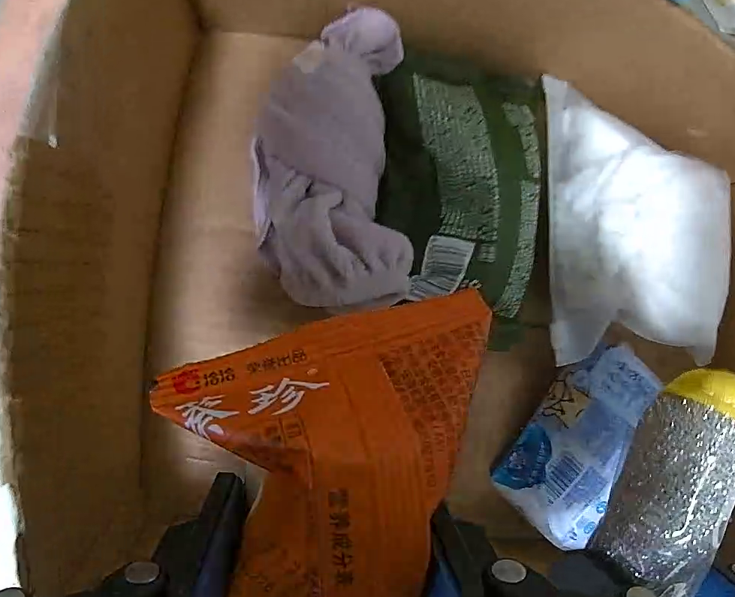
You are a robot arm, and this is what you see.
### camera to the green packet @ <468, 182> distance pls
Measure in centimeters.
Close to 16.6 centimeters.

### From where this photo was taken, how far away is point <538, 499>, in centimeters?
Looks like 19.4 centimeters.

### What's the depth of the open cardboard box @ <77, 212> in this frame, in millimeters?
109 millimeters from the camera.

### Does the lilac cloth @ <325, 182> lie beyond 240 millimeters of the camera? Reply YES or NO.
NO

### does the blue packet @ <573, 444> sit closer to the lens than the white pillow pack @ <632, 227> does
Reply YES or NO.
NO

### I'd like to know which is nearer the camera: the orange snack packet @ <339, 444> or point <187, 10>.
I'd say the orange snack packet @ <339, 444>.

